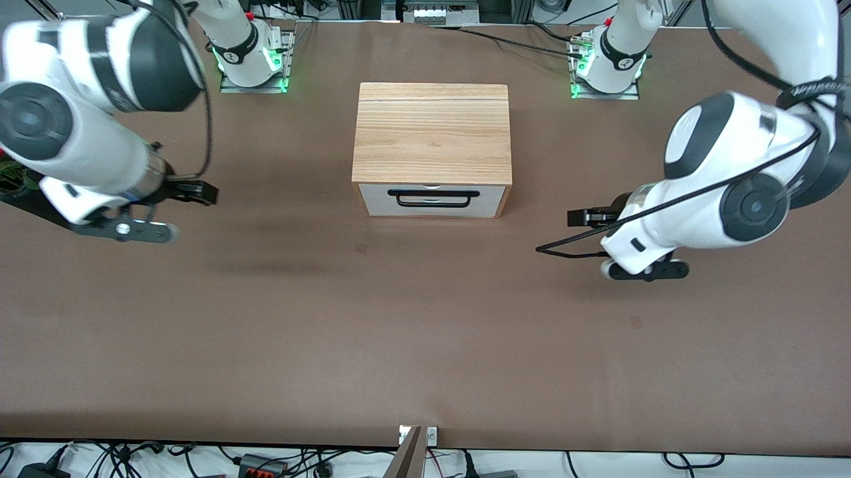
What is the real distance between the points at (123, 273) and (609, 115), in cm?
136.6
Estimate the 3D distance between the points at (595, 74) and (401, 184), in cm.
70.4
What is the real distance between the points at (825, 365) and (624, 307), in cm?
47.0
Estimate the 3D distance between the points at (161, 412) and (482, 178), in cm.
89.1
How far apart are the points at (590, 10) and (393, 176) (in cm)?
193.4
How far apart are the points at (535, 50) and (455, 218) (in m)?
0.60
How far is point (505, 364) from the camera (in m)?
1.02
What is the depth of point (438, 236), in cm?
112.2
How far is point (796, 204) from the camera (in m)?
0.49
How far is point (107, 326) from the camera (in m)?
1.05
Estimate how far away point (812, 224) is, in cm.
113.6
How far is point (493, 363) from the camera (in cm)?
101.8
